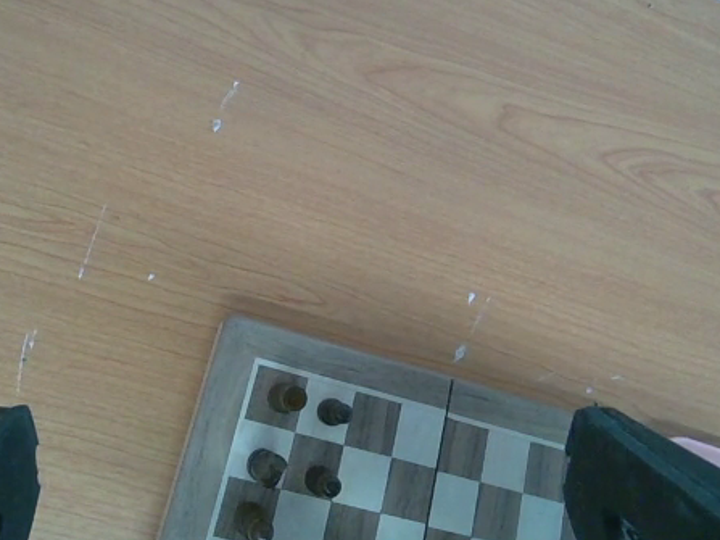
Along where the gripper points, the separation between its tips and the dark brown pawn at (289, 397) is 18.9 cm.
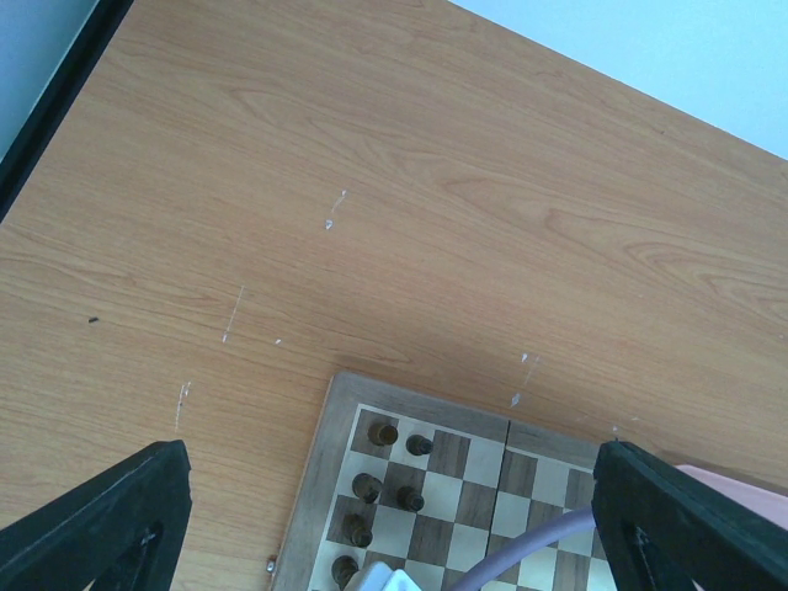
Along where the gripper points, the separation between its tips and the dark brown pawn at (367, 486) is 16.2 cm.
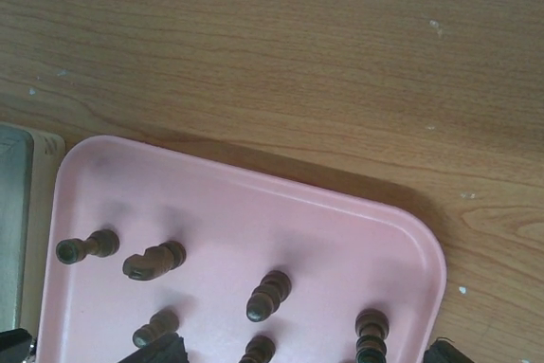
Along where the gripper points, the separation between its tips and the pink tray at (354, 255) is 9.8 cm.
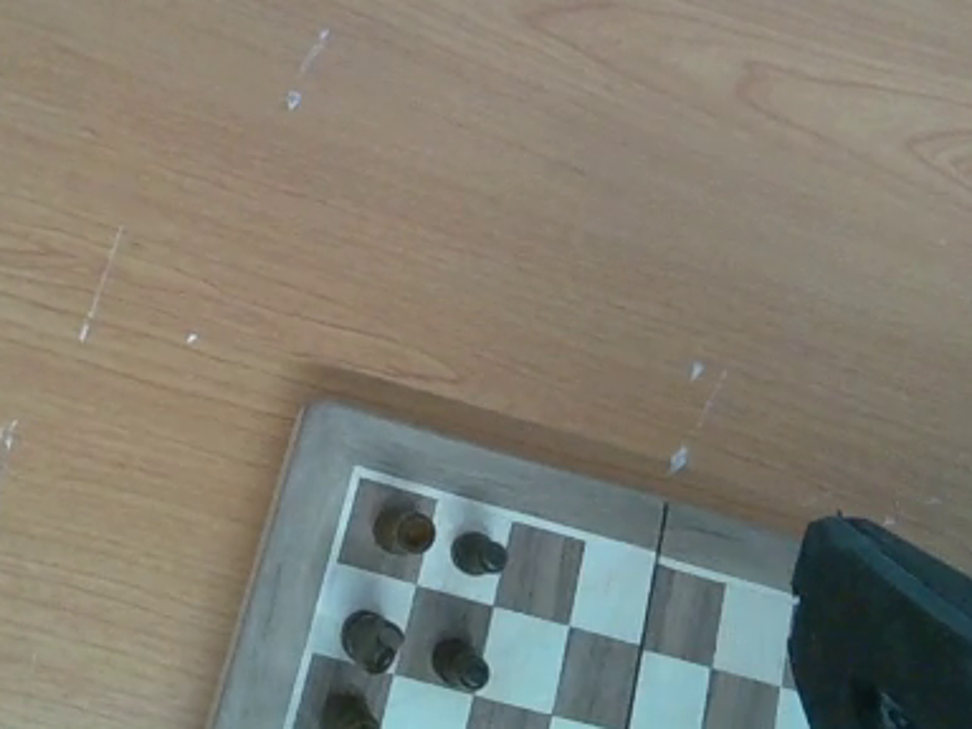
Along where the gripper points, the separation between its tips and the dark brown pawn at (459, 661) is 16.3 cm.
